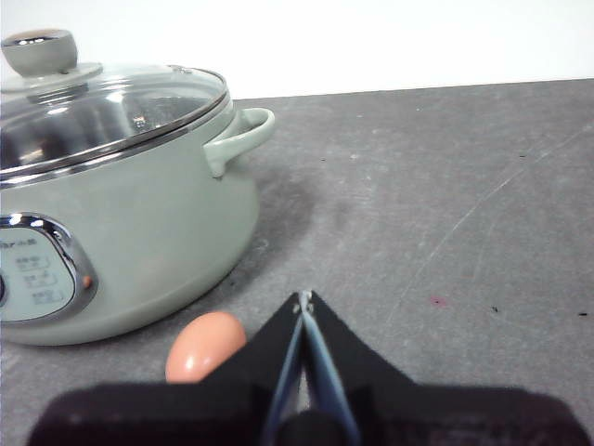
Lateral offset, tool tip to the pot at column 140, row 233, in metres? About 0.099 metres to the left, I think.
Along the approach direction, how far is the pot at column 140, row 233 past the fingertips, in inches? Around 4.8 inches forward.
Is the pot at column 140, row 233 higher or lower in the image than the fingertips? The pot at column 140, row 233 is higher in the image.
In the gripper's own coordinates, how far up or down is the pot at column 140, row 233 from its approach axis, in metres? Move the gripper 0.027 metres down.
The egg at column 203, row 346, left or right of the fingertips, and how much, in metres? It's 0.057 metres to the left.
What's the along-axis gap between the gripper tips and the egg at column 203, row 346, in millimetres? It's 83 millimetres.
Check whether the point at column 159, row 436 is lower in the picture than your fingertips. Yes.
